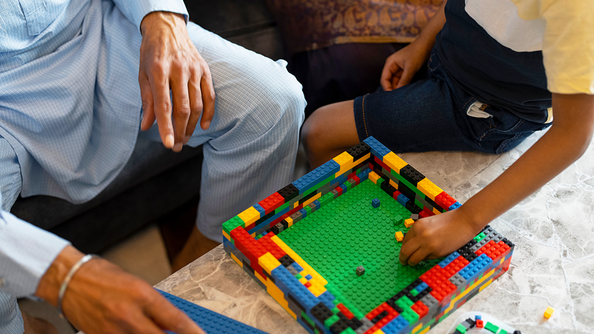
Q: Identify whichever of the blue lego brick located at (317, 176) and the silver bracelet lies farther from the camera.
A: The blue lego brick
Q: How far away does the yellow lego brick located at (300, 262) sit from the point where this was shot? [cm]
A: Approximately 85.6 cm
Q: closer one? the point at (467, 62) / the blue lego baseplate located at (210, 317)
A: The blue lego baseplate located at (210, 317)
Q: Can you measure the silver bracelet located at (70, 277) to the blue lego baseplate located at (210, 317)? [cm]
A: Approximately 17.5 cm
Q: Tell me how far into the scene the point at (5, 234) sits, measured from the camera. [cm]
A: Approximately 74.0 cm
